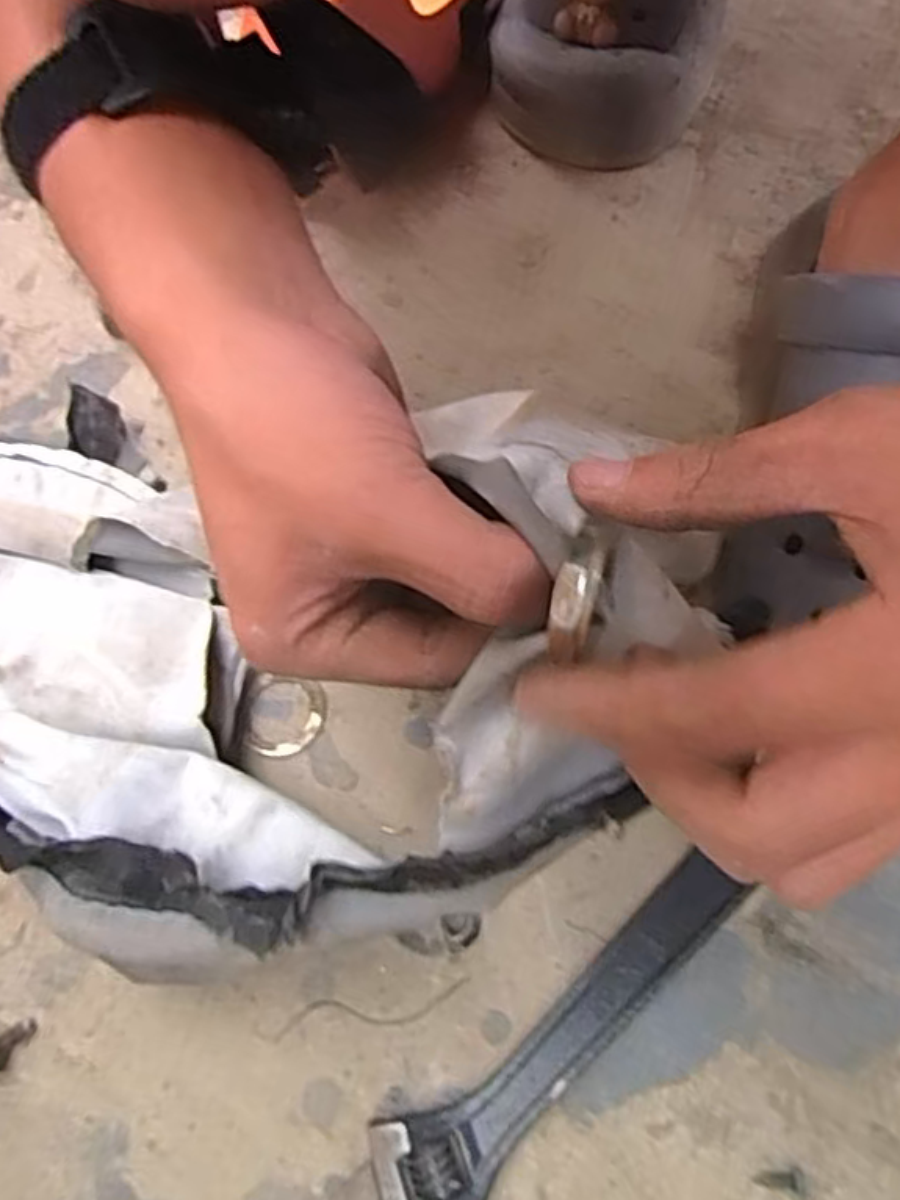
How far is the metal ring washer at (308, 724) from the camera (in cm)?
35.1
